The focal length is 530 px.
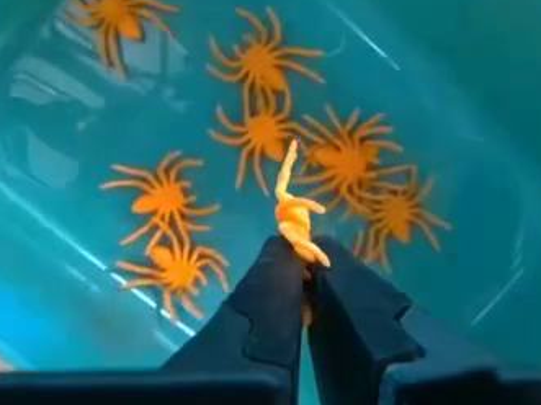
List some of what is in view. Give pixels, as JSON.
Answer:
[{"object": "orange spider trinket", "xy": [296, 214]}]

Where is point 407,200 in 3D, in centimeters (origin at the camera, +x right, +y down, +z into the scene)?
(4.4, -0.1, 17.2)

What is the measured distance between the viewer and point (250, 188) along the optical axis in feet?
0.543

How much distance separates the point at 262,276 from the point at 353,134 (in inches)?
3.56

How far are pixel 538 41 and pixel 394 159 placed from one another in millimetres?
56

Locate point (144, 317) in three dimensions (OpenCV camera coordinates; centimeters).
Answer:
(-4.0, 3.6, 16.9)

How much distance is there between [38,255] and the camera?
0.158 meters

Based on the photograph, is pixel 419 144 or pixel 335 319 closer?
pixel 335 319

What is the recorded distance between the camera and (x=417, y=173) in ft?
0.560

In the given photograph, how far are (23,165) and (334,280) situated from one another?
0.368 ft

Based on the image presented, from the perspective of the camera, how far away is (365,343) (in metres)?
0.066

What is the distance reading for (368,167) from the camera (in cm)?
16.7

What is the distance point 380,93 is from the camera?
0.164 metres

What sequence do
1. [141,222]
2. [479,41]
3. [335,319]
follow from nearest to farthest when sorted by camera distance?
1. [335,319]
2. [479,41]
3. [141,222]

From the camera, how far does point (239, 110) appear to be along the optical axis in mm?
159

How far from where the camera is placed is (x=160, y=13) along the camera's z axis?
15.1 cm

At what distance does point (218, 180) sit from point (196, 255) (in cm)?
2.5
